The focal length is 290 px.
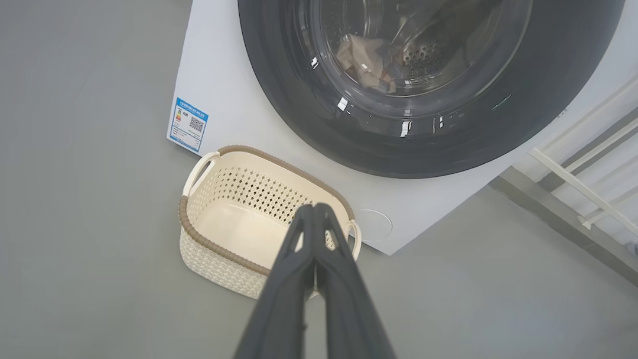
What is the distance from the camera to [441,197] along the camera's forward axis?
0.539m

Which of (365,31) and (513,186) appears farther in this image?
(513,186)

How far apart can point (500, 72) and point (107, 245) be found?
0.622 meters

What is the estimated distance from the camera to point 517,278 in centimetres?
92.8

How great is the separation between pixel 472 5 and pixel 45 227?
67.7cm

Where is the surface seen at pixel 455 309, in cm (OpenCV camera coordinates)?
(33.1, 31.3, 70.4)

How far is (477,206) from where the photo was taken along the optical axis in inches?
44.73

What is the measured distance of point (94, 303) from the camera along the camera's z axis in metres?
0.386

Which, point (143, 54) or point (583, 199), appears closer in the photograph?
point (143, 54)

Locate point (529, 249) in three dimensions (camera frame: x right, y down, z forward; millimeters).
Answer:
(821, 275, 1108)

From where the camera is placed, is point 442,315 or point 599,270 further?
point 599,270

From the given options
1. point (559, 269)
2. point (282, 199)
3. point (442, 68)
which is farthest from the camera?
point (559, 269)

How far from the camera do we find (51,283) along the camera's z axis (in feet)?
1.230

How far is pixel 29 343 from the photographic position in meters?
0.331

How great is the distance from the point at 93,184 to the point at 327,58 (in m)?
0.442

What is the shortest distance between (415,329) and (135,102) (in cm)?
77.4

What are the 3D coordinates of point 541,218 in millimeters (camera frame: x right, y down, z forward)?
(1097, 194, 1390)

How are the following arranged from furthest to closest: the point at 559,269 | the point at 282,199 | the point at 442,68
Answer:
the point at 559,269 → the point at 282,199 → the point at 442,68

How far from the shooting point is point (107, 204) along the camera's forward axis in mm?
470

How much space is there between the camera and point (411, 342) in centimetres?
58.2

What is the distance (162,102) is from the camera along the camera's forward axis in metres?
0.661

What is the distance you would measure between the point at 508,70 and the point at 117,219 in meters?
0.622

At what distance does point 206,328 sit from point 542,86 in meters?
0.565
